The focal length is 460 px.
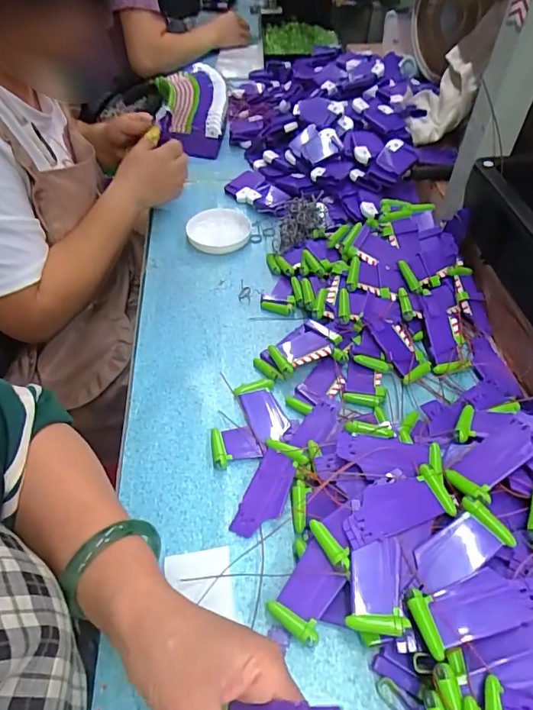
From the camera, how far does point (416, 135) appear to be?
723mm

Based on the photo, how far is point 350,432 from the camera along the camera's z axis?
412 mm

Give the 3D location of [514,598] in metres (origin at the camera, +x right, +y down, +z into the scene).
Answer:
(0.169, 0.166, 0.312)

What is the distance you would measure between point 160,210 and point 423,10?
63.1 cm

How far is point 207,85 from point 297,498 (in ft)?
3.042

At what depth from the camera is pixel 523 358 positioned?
1.590ft

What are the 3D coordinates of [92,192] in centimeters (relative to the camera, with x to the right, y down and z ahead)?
(-25.6, -23.9, 66.9)

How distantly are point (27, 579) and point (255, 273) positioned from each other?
1.467ft

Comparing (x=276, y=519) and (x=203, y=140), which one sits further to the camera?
(x=203, y=140)

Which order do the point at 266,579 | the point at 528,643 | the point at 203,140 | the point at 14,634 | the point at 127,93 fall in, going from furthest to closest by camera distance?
the point at 127,93 > the point at 203,140 > the point at 266,579 > the point at 528,643 > the point at 14,634

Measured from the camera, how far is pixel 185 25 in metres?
1.197

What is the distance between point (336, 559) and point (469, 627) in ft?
0.315

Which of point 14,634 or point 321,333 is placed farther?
point 321,333

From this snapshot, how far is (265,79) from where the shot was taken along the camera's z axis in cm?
99.6

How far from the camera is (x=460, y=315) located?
0.540 m

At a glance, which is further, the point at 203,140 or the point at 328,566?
the point at 203,140

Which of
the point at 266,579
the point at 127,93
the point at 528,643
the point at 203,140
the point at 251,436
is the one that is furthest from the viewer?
the point at 127,93

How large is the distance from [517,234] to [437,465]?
0.252m

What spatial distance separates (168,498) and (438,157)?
0.623 metres

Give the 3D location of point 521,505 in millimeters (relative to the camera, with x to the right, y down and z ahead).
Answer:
(196, 115, 350)

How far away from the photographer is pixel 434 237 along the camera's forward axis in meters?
0.568

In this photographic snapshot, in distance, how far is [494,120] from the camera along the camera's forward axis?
47.6cm

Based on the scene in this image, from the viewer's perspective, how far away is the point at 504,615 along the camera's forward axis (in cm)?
30.7
